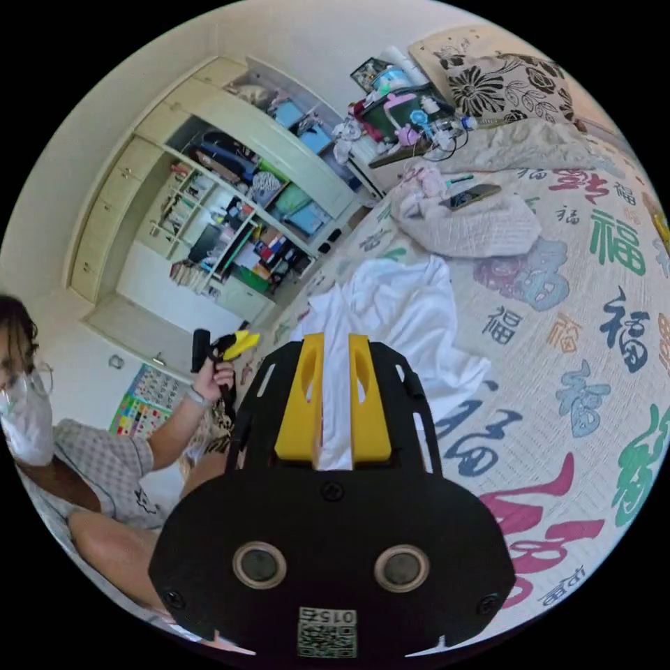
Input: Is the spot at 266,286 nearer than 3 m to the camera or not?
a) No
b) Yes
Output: b
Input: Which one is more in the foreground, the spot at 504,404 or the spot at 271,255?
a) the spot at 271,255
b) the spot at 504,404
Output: b
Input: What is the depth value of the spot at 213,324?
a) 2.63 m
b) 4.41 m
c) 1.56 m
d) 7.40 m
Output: a
